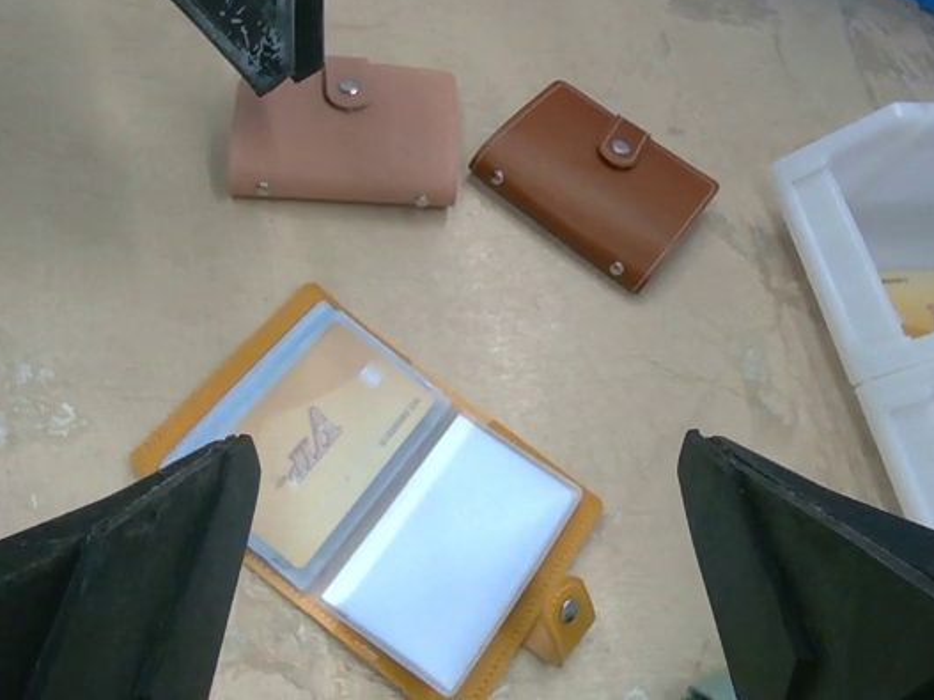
If the gripper wants to steer clear of the card holder at pixel column 573, row 163, which way should it move laterally?
[A] left [B] right
Answer: A
With the card holder at pixel column 573, row 163 as the goal, is the required motion of the gold card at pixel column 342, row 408 to the left or to the right in the image?
[A] right [B] left
Answer: A
Would the gripper fingertips overshoot the gold card given a forward move of 64 mm?
[A] No [B] Yes
Answer: A
